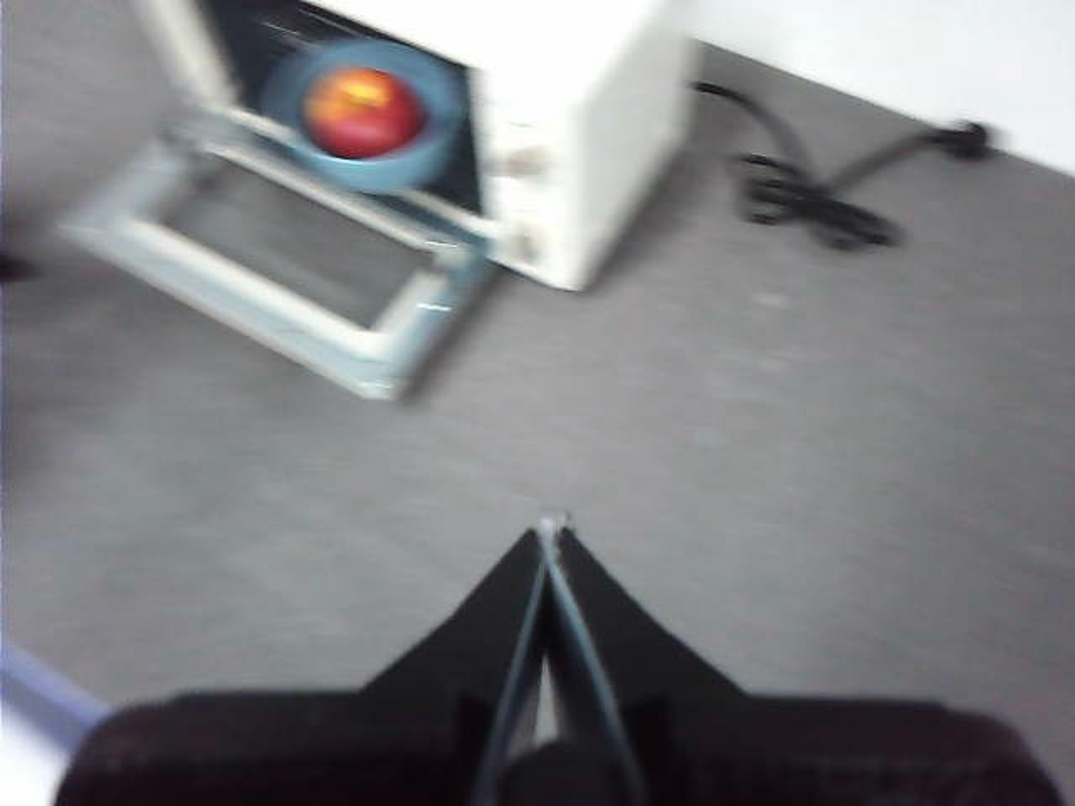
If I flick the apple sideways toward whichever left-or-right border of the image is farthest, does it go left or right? right
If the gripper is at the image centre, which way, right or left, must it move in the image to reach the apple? left
